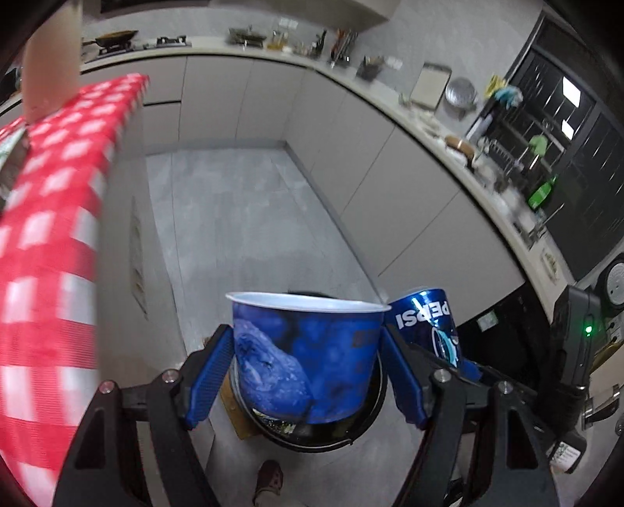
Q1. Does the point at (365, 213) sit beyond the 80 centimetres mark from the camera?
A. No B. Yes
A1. B

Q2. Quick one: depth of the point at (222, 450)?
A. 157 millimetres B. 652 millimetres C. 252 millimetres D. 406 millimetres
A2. B

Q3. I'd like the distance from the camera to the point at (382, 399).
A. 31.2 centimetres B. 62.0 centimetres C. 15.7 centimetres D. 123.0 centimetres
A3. A

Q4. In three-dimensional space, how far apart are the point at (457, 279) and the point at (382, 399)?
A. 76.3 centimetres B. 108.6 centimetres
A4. A

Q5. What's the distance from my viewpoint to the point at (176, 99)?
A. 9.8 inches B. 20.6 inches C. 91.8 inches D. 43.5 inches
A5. D

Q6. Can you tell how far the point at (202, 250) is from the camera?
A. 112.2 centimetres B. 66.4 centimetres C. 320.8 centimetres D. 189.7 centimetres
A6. A

